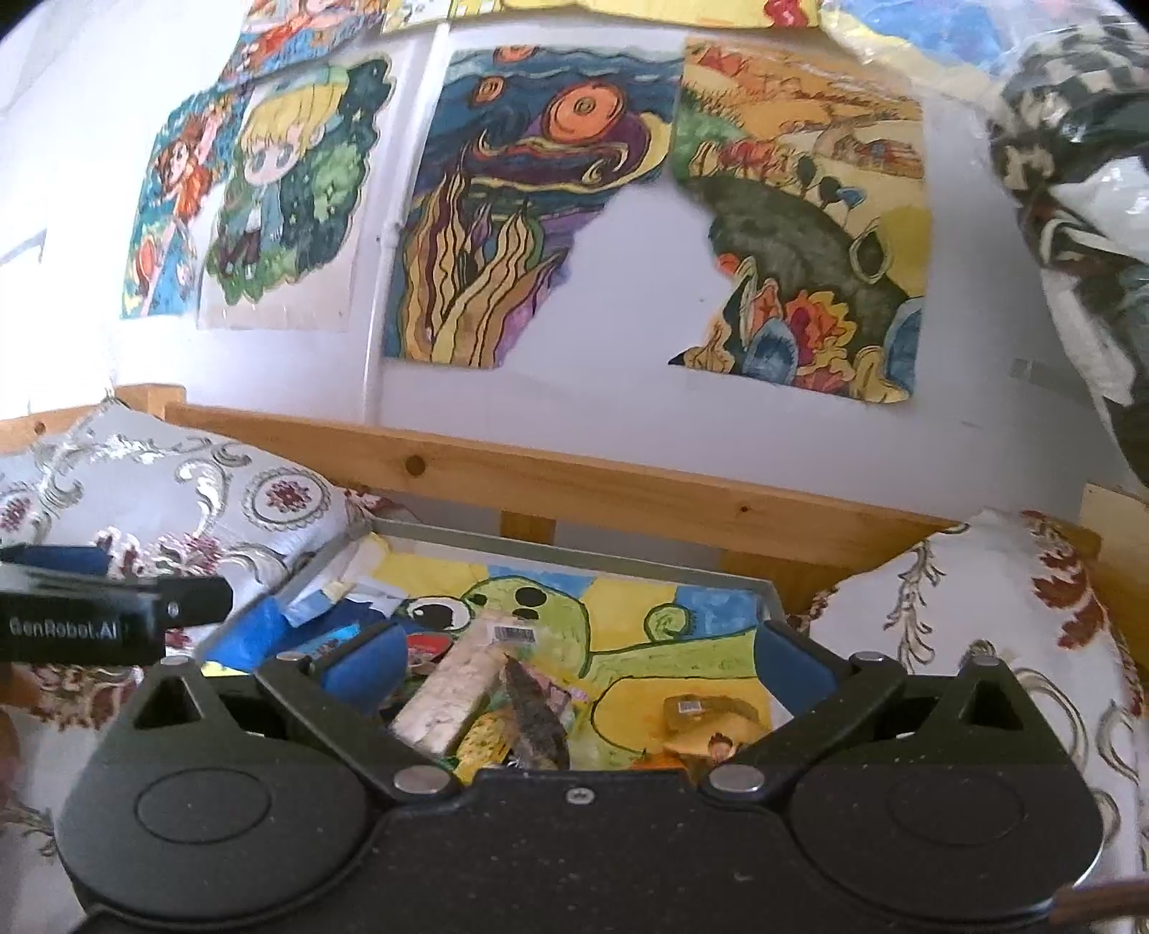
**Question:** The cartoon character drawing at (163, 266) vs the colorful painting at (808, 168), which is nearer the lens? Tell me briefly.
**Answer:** The colorful painting is nearer the lens.

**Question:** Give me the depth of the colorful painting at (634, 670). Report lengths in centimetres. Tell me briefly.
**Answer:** 35.6 cm.

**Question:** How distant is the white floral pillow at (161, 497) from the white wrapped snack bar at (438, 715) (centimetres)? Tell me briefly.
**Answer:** Estimated: 29.1 cm.

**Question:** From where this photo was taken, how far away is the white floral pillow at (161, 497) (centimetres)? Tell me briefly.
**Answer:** Approximately 33.1 cm.

